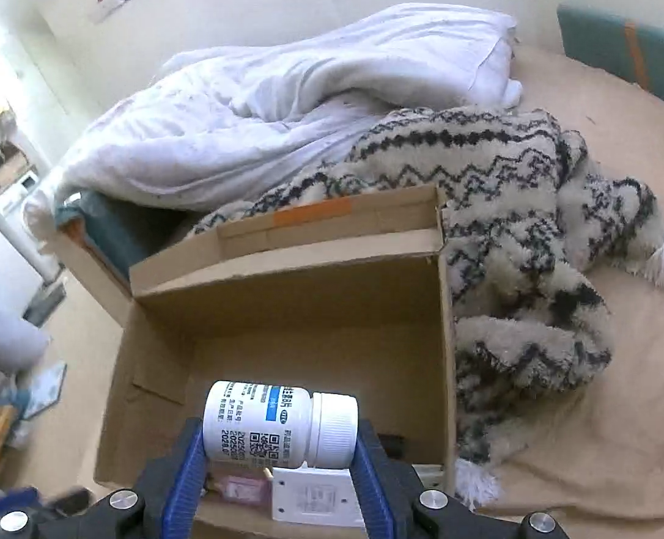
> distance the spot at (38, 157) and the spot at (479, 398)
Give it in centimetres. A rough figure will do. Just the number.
348
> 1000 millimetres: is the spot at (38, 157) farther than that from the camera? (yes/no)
yes
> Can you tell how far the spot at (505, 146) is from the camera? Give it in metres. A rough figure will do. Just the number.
0.42
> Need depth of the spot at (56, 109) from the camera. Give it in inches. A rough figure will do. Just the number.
103
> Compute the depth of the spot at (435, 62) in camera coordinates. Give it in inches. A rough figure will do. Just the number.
26
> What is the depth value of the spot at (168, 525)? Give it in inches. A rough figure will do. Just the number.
2
